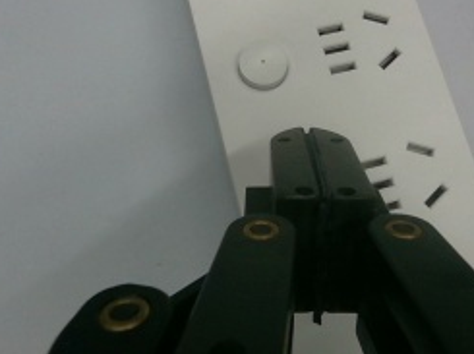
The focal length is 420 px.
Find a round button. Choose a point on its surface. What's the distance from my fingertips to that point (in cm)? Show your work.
Where the fingertips would meet: at (314, 191), depth ≈ 11.2 cm
Round button: at (262, 66), depth ≈ 12.5 cm
Ahead = object depth - fingertip depth = 12.5 - 11.2 = 1.3 cm
Right of the fingertips ≈ -1.4 cm
Down from the fingertips ≈ -3.7 cm
Straight-line distance = √(ahead² + right² + down²) = √(1.3² + (-1.4)² + (-3.7)²) = 4.2 cm
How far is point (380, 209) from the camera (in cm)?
8.4
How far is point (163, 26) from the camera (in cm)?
16.1
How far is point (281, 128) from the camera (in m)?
0.123
